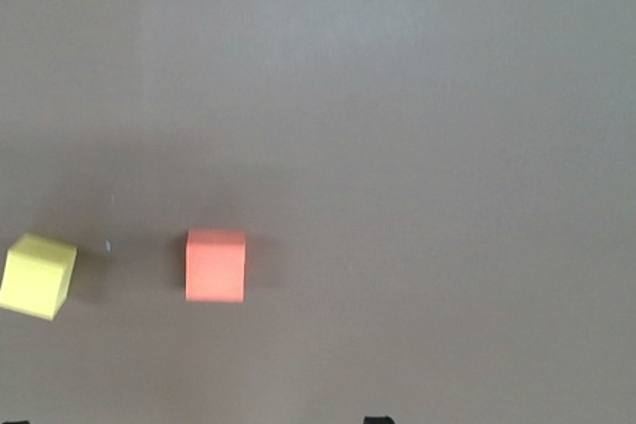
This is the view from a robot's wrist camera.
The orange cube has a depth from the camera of 0.592 metres.
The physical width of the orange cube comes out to 0.061 metres.
